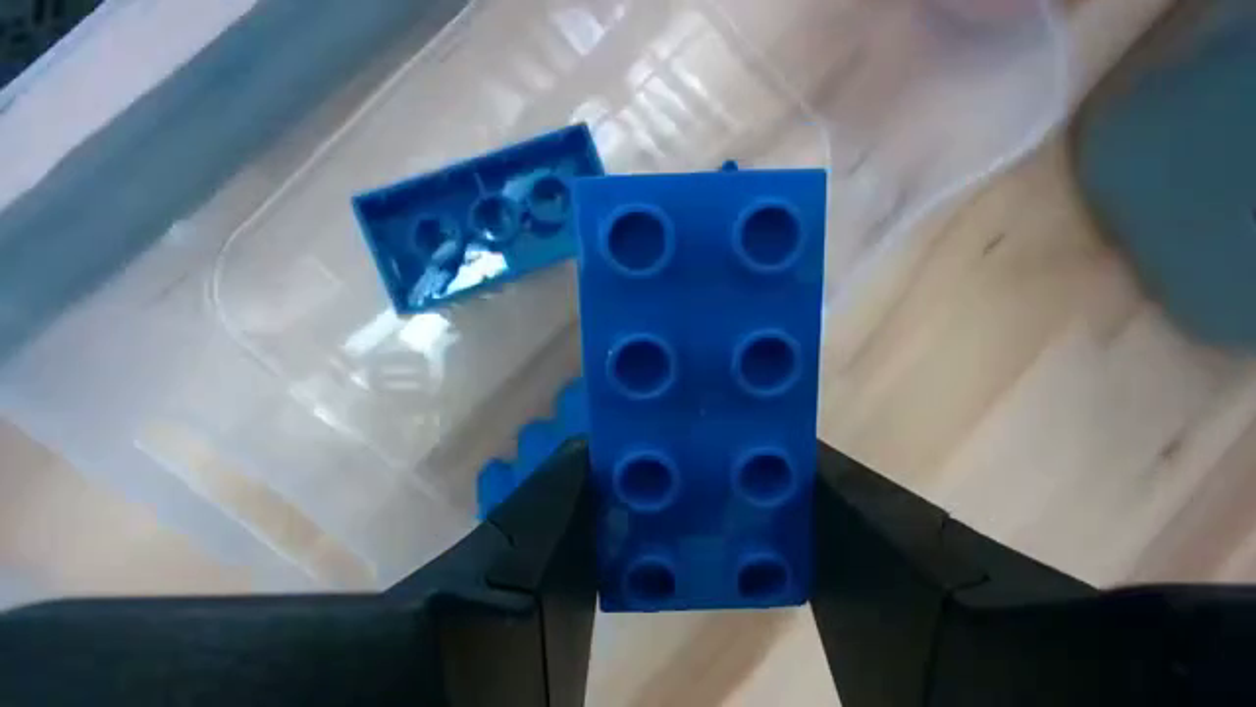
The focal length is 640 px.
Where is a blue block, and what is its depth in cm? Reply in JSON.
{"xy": [699, 242], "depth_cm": 8.2}
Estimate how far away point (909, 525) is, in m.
0.07
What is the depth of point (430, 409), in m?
0.19
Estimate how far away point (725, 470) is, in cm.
8.8
